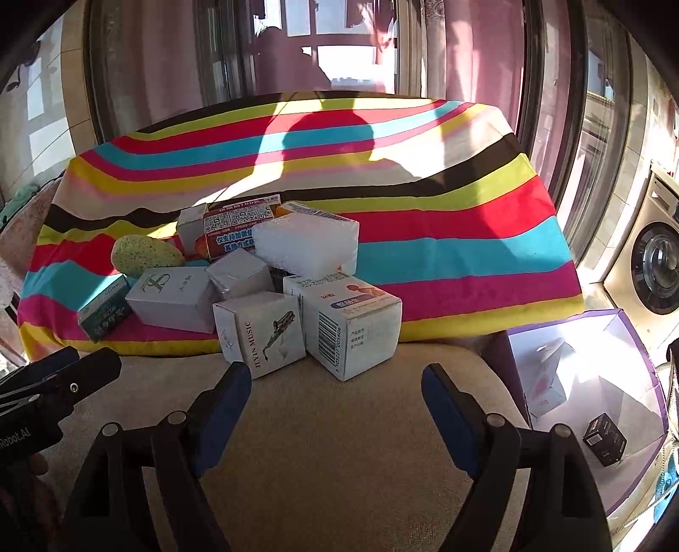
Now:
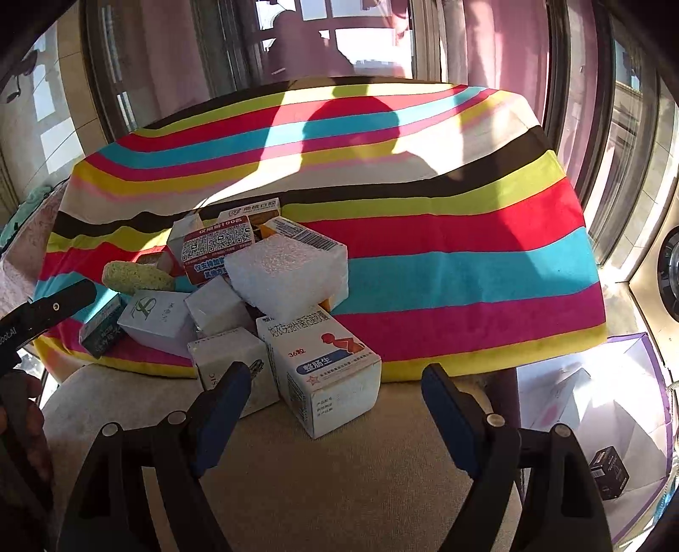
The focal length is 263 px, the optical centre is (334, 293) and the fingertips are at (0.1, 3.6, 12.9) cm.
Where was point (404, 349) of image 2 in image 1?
[410, 311]
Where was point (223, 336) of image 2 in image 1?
[248, 297]
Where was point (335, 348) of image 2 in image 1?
[361, 293]
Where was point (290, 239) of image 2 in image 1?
[310, 215]
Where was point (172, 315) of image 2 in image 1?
[189, 286]
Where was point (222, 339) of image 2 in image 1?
[248, 299]
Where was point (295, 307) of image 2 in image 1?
[320, 266]
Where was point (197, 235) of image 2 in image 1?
[217, 212]
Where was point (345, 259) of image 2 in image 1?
[356, 234]
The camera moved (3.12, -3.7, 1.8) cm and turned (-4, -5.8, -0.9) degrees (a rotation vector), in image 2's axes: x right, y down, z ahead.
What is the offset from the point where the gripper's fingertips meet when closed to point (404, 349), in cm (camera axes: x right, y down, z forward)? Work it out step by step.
Match in image 1: (410, 311)
Lens distortion: small
Corrected for the turn = (410, 311) rotated by (4, 5.8, 0.9) degrees = (439, 294)
Disparity in y = 294 - 349 = -55 px
Pixels from centre = 294 - 293 = 1 px
Depth = (focal length × move down - pixels from centre × move ahead) / disparity = (263 × (-3.7) - 1 × 1.8) / (-55) = (-973.1 - 1.8) / (-55) = -974.9 / (-55) = 17.7 cm
Right of the camera ≈ 4.9 cm
Down from the camera ≈ 3.9 cm
From the fingertips = (right, down, depth) - fingertips = (4.9, 3.9, 17.7) - (0.1, 3.6, 12.9) = (4.8, 0.3, 4.8) cm
Is that point where the fingertips would close? no
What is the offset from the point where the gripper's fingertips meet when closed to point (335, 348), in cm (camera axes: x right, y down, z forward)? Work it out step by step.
Match in image 1: (361, 293)
Lens distortion: small
Corrected for the turn = (361, 293) rotated by (4, 5.8, 0.9) degrees = (389, 275)
Disparity in y = 275 - 348 = -73 px
Pixels from centre = 275 - 293 = -18 px
Depth = (focal length × move down - pixels from centre × move ahead) / disparity = (263 × (-3.7) - (-18) × 1.8) / (-73) = (-973.1 - (-32.4)) / (-73) = -940.7 / (-73) = 12.9 cm
Right of the camera = (x - centre x) × depth / focal length = (335 - 334) × 12.9 / 263 = 0.0 cm
Down from the camera = (y - centre y) × depth / focal length = (348 - 293) × 12.9 / 263 = 2.7 cm
From the fingertips = (right, down, depth) - fingertips = (0.0, 2.7, 12.9) - (0.1, 3.6, 12.9) = (-0.1, -0.9, 0.0) cm
Is that point where the fingertips would close? yes
